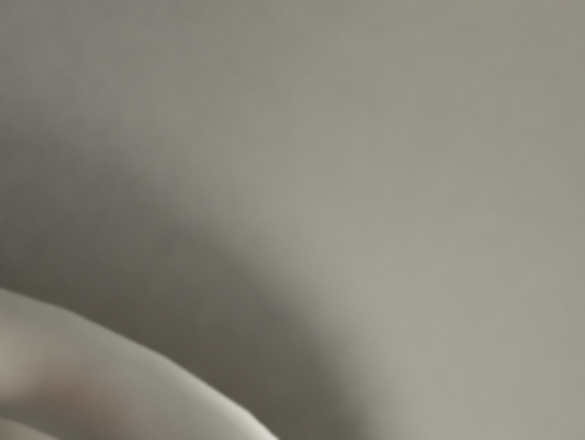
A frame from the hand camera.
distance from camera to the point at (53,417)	124 millimetres.
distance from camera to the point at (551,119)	104 millimetres.
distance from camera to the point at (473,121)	105 millimetres.
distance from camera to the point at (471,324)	121 millimetres.
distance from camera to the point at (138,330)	127 millimetres.
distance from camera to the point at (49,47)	106 millimetres.
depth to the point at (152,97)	108 millimetres.
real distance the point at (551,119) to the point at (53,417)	78 millimetres.
